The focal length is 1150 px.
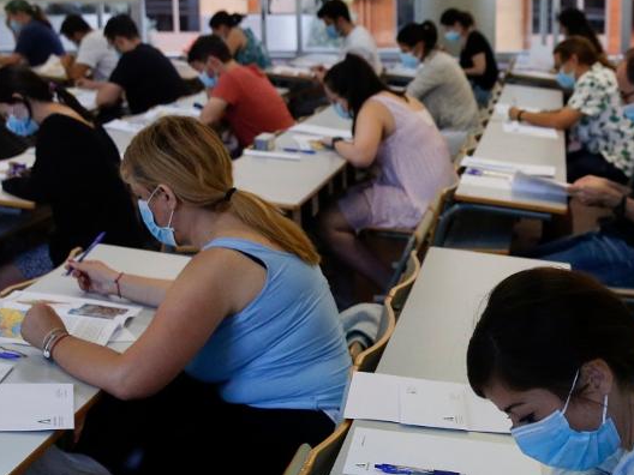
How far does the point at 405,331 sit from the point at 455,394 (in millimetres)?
470

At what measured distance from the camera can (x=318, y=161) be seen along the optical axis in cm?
569

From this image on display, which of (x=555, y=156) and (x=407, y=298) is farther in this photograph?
(x=555, y=156)

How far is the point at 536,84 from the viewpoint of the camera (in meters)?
10.0

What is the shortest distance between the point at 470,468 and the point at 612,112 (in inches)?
180

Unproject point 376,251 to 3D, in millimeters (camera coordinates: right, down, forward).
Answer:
(319, 74, 6173)

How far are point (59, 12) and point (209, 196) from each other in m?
8.08

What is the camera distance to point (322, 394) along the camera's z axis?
110 inches

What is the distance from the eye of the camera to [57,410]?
8.00 ft

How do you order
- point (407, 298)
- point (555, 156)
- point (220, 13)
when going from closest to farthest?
point (407, 298)
point (555, 156)
point (220, 13)

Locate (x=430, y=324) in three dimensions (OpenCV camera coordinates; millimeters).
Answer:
(299, 229, 3027)

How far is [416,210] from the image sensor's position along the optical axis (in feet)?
18.3

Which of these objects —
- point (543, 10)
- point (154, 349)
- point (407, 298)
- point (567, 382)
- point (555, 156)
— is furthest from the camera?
point (543, 10)

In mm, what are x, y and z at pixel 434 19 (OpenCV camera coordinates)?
(1178, -2180, 11616)

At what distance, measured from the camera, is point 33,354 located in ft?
9.08

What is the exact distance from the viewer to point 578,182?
466cm

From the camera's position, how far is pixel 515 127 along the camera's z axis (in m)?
6.92

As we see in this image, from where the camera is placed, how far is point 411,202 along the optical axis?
5577 millimetres

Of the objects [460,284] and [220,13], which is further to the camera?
[220,13]

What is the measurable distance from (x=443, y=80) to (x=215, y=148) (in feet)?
15.9

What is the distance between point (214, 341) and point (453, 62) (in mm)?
5232

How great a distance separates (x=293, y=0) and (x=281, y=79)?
2.35m

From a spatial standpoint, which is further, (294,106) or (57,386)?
(294,106)
